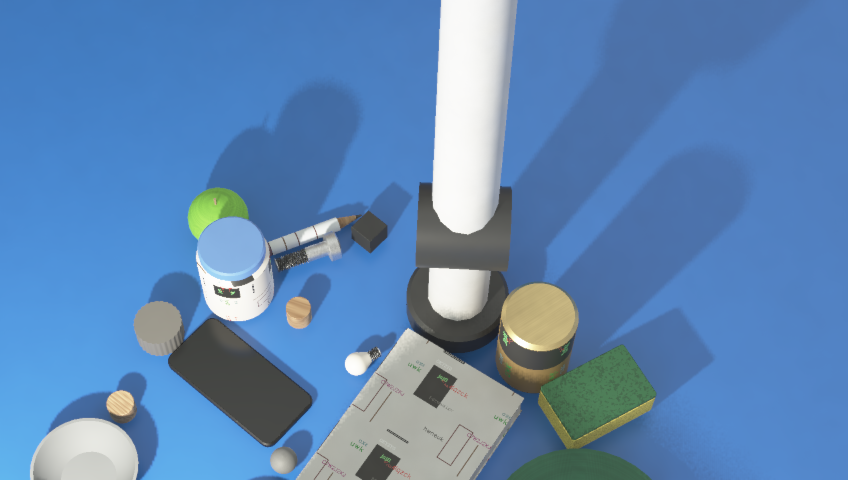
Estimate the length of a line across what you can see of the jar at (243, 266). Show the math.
True size ≈ 7.0 cm
Endpoints: (199, 274), (270, 262)
Apparent size = √((270 − 199)² + (274 − 262)²) = 72 px
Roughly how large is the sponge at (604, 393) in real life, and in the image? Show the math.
True size ≈ 10.3 cm
Endpoints: (550, 422), (642, 373)
Apparent size = √((642 − 550)² + (422 − 373)²) = 104 px
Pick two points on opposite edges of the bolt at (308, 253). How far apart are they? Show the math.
True size ≈ 7.0 cm
Endpoints: (275, 265), (339, 243)
Apparent size = √((339 − 275)² + (265 − 243)²) = 68 px
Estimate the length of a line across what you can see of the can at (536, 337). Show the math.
True size ≈ 7.1 cm
Endpoints: (499, 331), (573, 343)
Apparent size = √((573 − 499)² + (343 − 331)²) = 75 px
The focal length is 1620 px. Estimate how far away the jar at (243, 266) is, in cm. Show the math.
Distance = focal length × true size ÷ apparent size = 1620 × 7.0 ÷ 72 = 157.5 cm
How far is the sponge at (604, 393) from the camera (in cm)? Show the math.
Distance = focal length × true size ÷ apparent size = 1620 × 10.3 ÷ 104 = 160.4 cm
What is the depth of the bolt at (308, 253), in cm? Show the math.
Distance = focal length × true size ÷ apparent size = 1620 × 7.0 ÷ 68 = 166.8 cm
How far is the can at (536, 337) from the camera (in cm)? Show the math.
Distance = focal length × true size ÷ apparent size = 1620 × 7.1 ÷ 75 = 153.4 cm
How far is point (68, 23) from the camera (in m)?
1.830
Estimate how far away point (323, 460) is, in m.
1.552
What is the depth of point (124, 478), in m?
1.562
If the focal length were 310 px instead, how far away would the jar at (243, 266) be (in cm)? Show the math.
Distance = focal length × true size ÷ apparent size = 310 × 7.0 ÷ 72 = 30.1 cm
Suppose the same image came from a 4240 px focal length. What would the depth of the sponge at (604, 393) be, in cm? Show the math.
Distance = focal length × true size ÷ apparent size = 4240 × 10.3 ÷ 104 = 419.9 cm
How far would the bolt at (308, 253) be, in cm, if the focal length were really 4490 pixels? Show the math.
Distance = focal length × true size ÷ apparent size = 4490 × 7.0 ÷ 68 = 462.2 cm
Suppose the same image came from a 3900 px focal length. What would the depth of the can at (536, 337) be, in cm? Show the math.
Distance = focal length × true size ÷ apparent size = 3900 × 7.1 ÷ 75 = 369.2 cm
